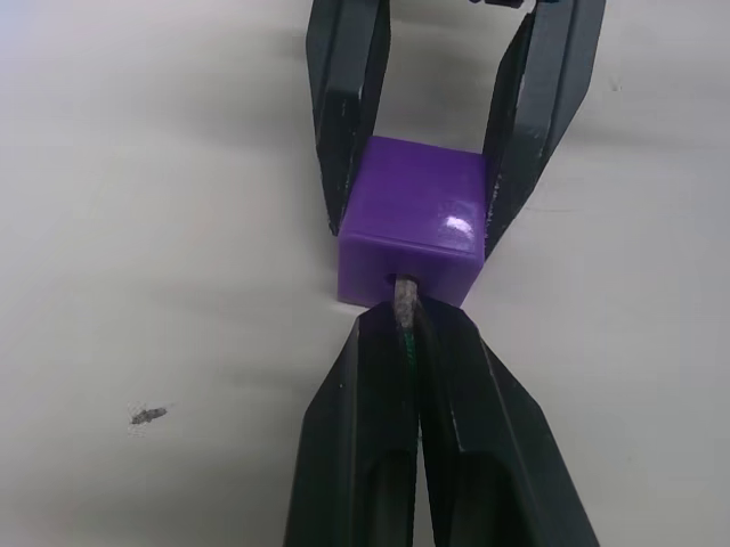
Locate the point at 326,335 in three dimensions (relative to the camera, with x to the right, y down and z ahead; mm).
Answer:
(-10, 16, 112)

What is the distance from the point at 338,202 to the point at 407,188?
0.017 meters

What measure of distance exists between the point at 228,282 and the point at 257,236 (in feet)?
0.050

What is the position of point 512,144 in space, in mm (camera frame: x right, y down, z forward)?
(32, -28, 98)

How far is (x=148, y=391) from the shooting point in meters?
0.104

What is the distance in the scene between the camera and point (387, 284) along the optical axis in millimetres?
105

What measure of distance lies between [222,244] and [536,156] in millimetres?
82

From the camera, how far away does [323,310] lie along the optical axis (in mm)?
115

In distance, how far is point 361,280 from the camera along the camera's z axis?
106mm

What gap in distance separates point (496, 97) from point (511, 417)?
3.36 inches

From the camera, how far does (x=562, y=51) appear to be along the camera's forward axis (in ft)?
0.314

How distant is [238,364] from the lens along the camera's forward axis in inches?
4.19

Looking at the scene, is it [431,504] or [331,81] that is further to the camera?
[331,81]

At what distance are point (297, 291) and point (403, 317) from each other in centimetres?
4.0

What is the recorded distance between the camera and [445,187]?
0.102 meters

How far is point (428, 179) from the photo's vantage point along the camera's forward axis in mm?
103

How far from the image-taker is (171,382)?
10.4cm

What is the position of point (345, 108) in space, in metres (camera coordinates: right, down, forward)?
(-0.005, -0.037, 0.100)

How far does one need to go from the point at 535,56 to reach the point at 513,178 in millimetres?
26

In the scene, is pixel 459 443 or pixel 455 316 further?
pixel 455 316
